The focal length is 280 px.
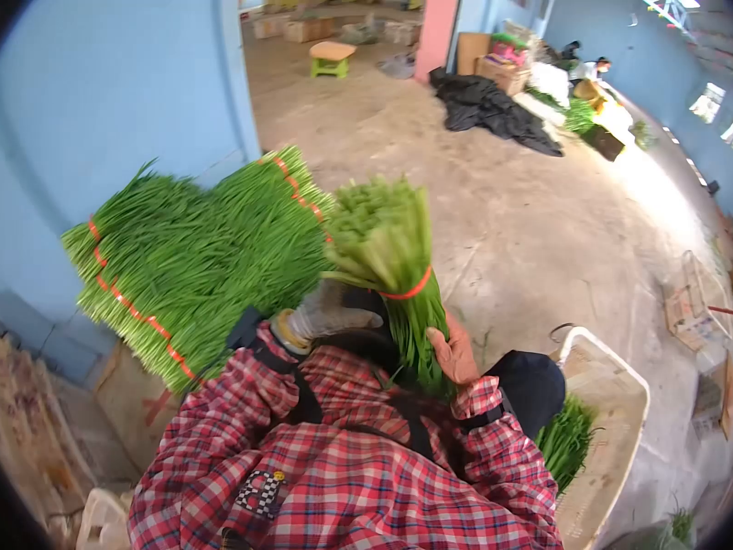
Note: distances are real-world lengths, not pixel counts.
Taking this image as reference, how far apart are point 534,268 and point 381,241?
118.7 cm

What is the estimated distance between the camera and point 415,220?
0.848 feet

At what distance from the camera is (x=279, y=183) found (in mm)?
934

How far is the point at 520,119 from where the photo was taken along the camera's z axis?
5.858 ft

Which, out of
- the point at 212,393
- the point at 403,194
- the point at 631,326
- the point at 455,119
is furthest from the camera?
the point at 455,119

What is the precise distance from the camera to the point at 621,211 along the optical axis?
1.416 m

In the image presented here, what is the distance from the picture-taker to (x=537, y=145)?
5.648 feet

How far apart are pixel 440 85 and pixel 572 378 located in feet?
7.748

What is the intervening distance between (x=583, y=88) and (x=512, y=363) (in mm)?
4681

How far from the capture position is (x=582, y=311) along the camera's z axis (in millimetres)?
1032

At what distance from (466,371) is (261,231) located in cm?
74.7

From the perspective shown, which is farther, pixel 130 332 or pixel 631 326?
pixel 631 326

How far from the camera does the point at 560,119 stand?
2227 millimetres

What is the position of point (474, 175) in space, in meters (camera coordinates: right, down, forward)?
(0.610, -0.555, 1.433)

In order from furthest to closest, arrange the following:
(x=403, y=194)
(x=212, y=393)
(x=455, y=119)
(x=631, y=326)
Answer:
(x=455, y=119), (x=631, y=326), (x=212, y=393), (x=403, y=194)

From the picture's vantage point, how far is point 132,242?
601 millimetres

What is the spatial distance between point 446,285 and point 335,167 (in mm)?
913

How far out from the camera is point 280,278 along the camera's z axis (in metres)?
0.853

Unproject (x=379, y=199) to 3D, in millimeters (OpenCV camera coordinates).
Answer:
(12, -72, 260)

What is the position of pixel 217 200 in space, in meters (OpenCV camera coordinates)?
(-0.507, -0.245, 0.834)

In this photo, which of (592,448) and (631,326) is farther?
(631,326)

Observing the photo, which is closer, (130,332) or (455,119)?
(130,332)

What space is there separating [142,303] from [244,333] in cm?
53.5
